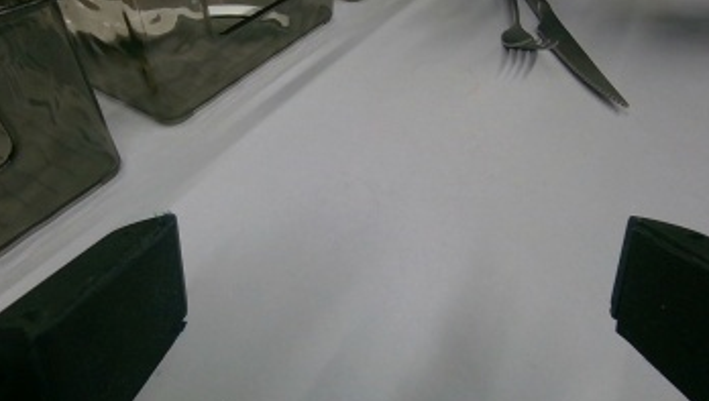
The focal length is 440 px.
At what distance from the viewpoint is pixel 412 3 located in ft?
1.07

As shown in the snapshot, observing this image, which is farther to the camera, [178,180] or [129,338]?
[178,180]

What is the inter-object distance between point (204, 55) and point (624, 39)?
284 mm

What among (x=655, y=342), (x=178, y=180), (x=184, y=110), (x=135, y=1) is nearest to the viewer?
(x=655, y=342)

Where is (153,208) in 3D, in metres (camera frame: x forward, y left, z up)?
(0.185, 0.084, -0.003)

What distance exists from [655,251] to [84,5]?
8.67 inches

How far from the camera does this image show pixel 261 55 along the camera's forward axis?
25.2 centimetres

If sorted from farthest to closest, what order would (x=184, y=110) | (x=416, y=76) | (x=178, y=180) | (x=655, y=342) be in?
(x=416, y=76)
(x=184, y=110)
(x=178, y=180)
(x=655, y=342)

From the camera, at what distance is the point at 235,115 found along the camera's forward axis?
0.23m

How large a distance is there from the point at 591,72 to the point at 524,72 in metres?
0.04

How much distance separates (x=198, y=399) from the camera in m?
0.14

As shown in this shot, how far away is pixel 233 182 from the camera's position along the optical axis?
0.20 metres

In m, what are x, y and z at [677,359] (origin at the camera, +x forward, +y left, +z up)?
(0.065, -0.048, -0.024)

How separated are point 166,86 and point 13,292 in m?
0.10

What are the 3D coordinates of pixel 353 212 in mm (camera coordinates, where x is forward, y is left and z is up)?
(190, 0, -5)

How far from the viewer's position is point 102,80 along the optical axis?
0.727 ft

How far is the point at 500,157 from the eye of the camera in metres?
0.22

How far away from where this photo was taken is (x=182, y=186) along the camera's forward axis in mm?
194

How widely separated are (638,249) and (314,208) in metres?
0.14

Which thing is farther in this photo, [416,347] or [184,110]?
[184,110]

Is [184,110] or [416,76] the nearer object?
[184,110]

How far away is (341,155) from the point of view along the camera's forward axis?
0.21 metres

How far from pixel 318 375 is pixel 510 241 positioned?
3.77 inches
